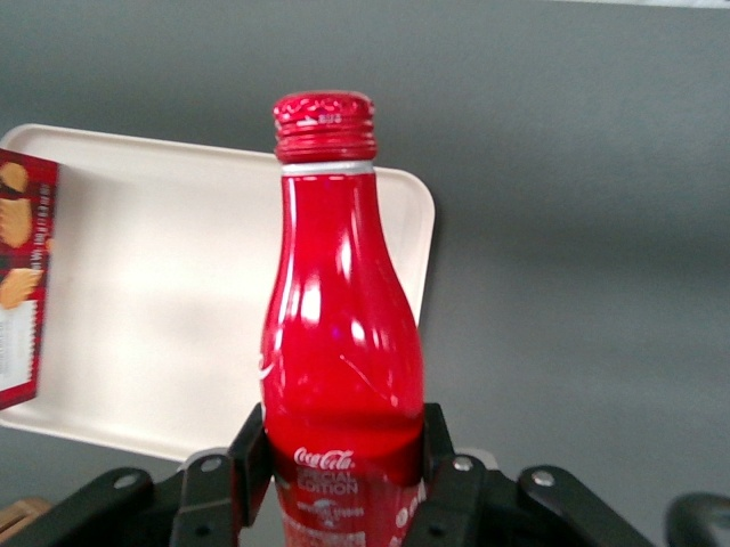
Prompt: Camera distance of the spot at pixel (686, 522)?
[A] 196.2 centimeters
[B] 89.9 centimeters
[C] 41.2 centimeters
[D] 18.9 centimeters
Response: D

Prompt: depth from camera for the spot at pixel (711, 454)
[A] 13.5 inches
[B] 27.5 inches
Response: A

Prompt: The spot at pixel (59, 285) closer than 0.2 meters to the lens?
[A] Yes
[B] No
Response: B

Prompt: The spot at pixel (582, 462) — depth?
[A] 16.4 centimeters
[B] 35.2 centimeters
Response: B

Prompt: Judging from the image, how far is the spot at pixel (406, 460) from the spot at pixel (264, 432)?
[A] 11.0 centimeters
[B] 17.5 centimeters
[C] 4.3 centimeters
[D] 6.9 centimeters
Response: C

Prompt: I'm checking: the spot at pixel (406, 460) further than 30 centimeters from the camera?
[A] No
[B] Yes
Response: A

